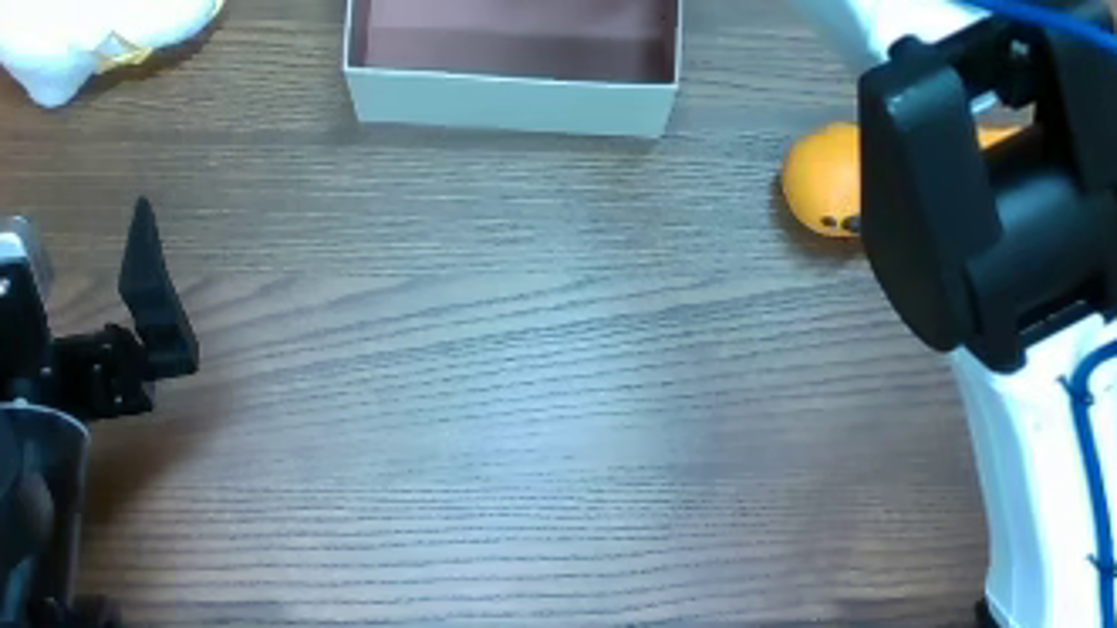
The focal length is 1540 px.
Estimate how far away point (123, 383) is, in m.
0.715
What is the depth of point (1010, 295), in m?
0.563
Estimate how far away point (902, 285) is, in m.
0.592
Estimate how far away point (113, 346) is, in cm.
69.1
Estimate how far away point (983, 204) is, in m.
0.546
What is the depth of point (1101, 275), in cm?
57.7
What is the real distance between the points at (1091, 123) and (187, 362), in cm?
43.4
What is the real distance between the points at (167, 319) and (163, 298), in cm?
1.2
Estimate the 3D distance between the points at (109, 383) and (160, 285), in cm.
5.2
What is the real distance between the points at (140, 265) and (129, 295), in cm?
1.7
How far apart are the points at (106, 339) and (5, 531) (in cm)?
11.3
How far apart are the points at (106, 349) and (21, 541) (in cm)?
10.3
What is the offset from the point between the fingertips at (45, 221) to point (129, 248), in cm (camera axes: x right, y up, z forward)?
5.4, -0.9, -4.3
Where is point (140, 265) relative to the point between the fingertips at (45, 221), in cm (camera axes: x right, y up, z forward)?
6.3, -1.6, -5.7
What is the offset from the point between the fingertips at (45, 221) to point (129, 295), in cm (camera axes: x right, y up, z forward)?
6.1, -2.9, -6.8
